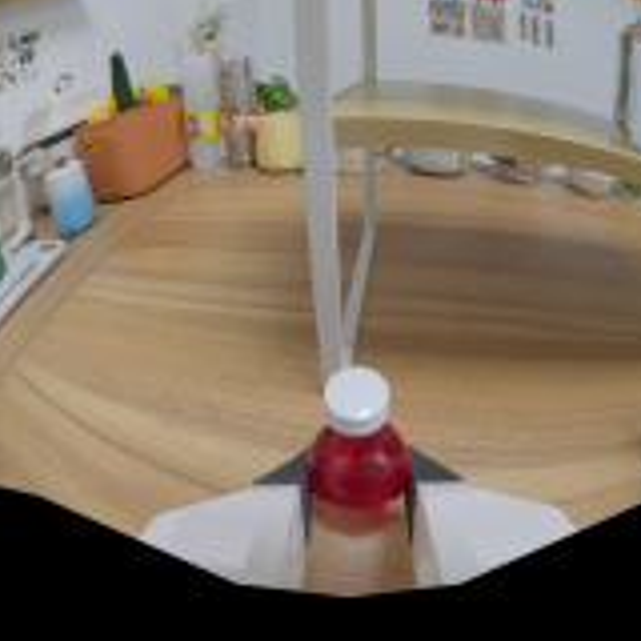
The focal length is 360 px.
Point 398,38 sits 1305mm from the camera.
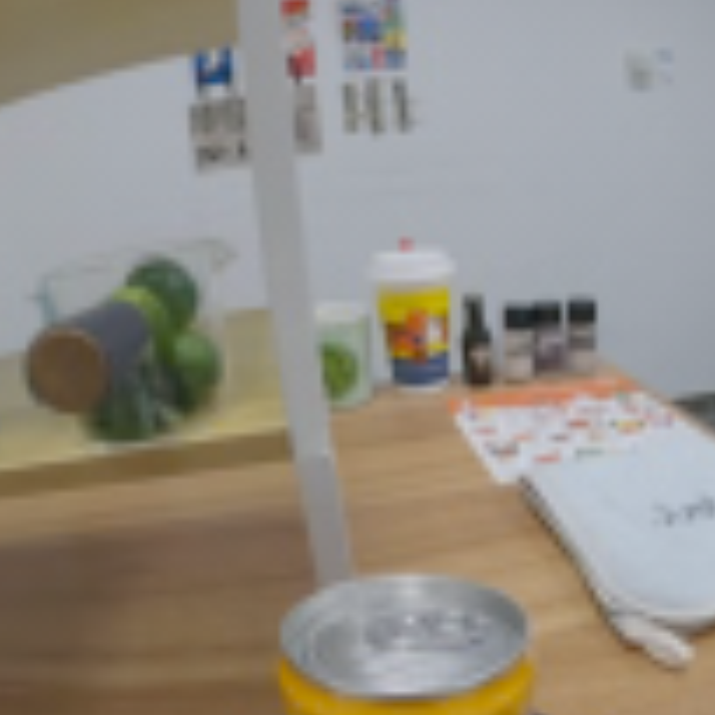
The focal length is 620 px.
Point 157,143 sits 1831mm from the camera.
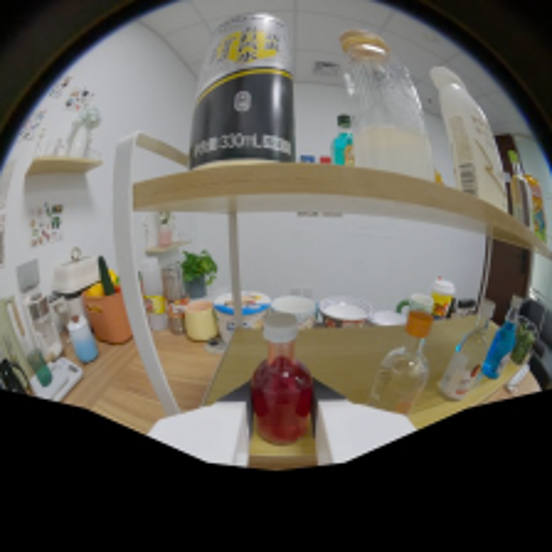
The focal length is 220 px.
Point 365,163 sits 92mm from the camera.
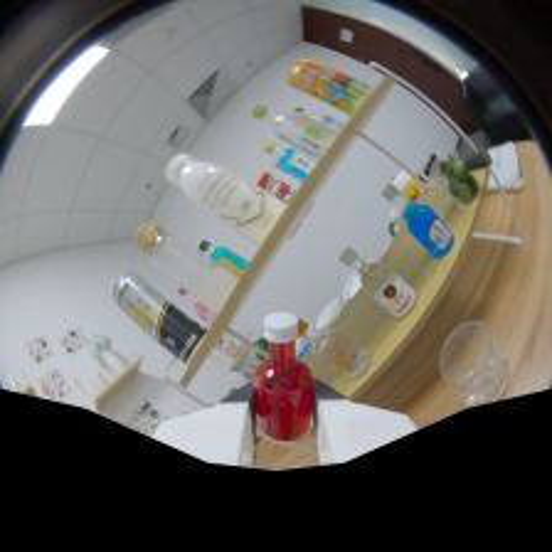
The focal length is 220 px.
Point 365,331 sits 268mm from the camera.
